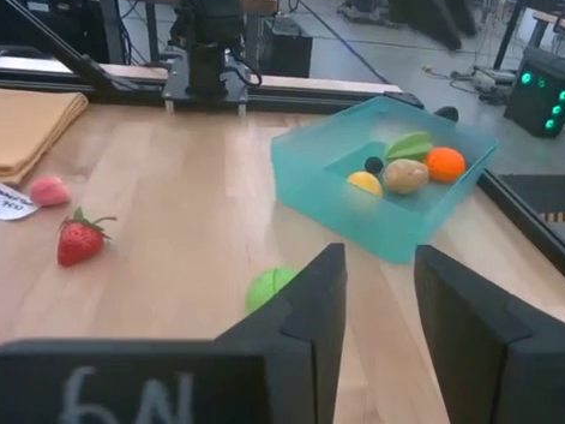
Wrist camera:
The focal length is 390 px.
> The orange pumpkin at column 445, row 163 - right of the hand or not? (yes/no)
yes
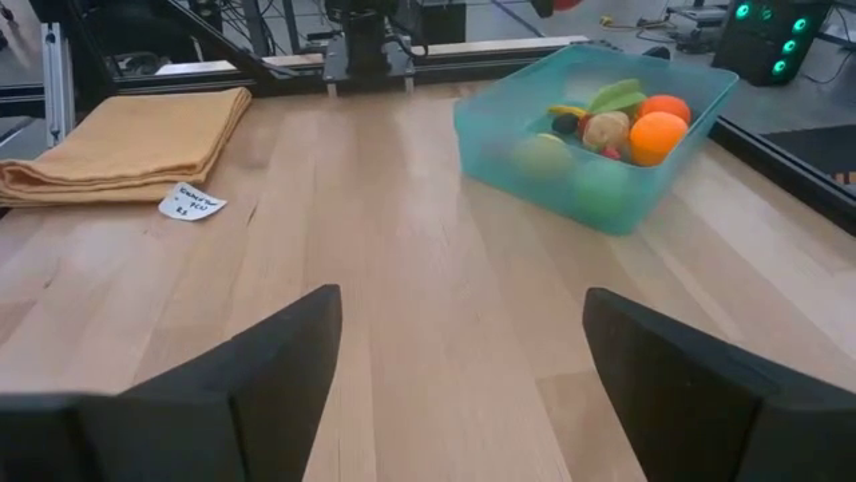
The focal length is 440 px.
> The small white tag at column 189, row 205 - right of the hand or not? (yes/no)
no
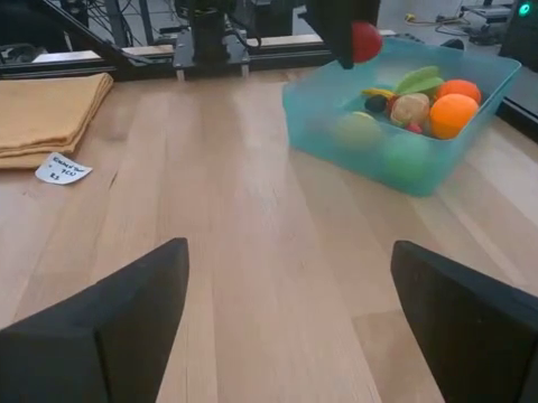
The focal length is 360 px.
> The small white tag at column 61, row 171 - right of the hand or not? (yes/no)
no
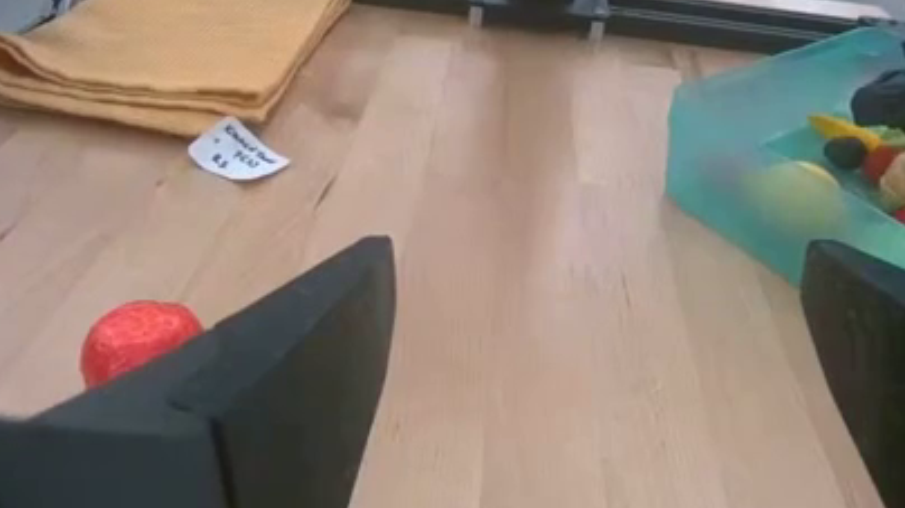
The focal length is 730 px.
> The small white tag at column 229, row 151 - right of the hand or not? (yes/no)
no
